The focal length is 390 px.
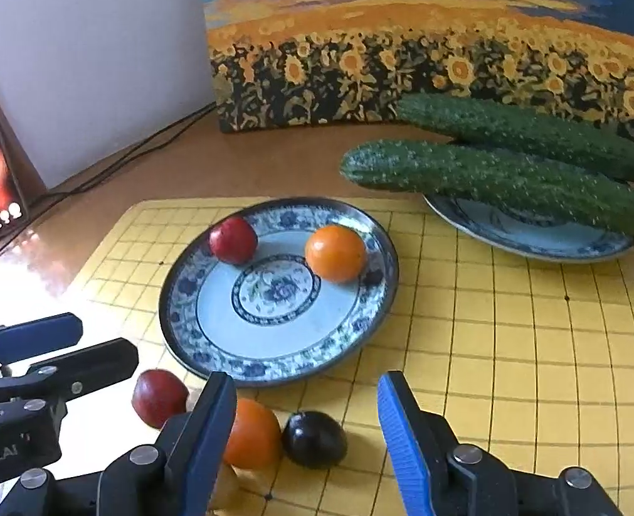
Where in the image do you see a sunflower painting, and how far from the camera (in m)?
[421, 17], 0.318 m

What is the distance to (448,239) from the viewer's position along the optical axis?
245 mm

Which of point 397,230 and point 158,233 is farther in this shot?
point 158,233

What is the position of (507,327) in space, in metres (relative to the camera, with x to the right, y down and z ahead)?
(0.104, 0.037, 0.190)

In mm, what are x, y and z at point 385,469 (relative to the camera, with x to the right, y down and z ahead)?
(31, 93, 151)

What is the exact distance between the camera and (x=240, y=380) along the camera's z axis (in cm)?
18.3

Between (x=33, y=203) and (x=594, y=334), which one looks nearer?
(x=594, y=334)

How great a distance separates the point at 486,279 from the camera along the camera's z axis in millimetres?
216

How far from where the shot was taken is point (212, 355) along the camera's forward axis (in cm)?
20.5

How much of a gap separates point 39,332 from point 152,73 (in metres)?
0.42

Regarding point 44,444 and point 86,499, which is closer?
point 86,499

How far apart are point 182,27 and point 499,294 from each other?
1.595 ft

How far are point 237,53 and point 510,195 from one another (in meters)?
0.33

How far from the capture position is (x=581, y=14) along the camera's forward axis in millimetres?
259

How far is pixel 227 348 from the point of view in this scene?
20.9cm

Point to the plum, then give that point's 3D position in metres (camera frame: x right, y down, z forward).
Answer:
[315,439], at (-0.001, 0.073, 0.143)

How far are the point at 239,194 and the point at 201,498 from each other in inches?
11.50

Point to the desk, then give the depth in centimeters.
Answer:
[277, 161], 36.5 centimeters

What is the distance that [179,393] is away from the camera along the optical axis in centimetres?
17.5

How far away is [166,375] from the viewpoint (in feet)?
0.58
